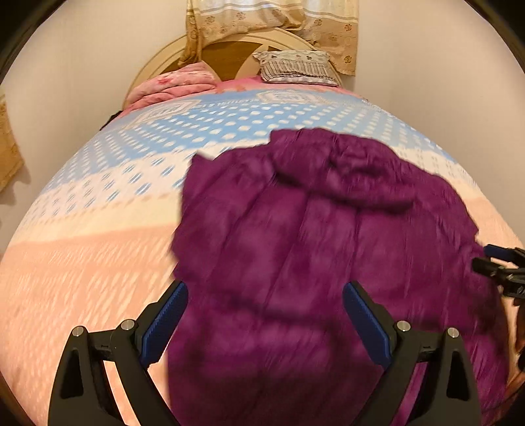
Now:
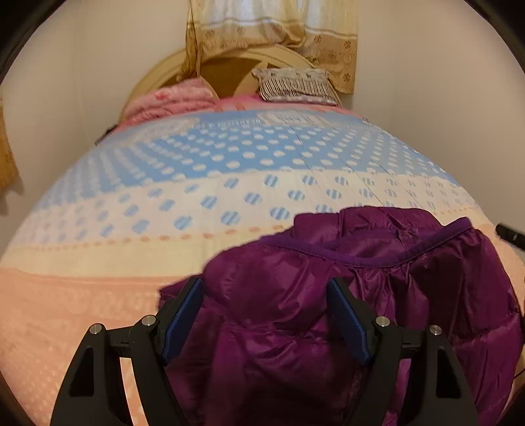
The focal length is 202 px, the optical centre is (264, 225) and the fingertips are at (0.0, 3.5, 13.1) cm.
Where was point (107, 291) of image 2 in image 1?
[110, 242]
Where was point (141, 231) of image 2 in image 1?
[144, 192]
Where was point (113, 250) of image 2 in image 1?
[117, 210]
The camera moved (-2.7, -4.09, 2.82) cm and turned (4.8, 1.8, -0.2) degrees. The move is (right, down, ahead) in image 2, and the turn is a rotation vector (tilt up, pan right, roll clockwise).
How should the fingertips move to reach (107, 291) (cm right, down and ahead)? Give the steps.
In image 1: (110, 242)
Lens distortion: too large to triangulate
Depth by eye: about 18.5 cm
Right of the camera: about -19.6 cm
Down from the camera: about 8.3 cm
Offset = (right, down, depth) - fingertips = (-19.6, 8.3, 18.5) - (0.0, 3.5, 13.1) = (-19.6, 4.8, 5.4) cm
Between the fingers? no
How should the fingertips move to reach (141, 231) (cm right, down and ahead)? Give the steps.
In image 1: (144, 192)
Lens distortion: too large to triangulate
Depth by eye: about 26.4 cm
Right of the camera: about -18.4 cm
Down from the camera: about 0.9 cm
Offset = (right, down, depth) - fingertips = (-18.4, 0.9, 26.4) - (0.0, 3.5, 13.1) = (-18.4, -2.6, 13.3) cm
Between the fingers? no
